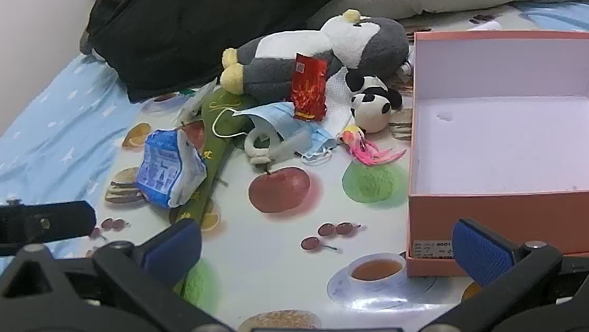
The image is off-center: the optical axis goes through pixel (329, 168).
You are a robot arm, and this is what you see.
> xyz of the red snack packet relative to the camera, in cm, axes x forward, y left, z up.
(59.3, 3.0, 4.9)
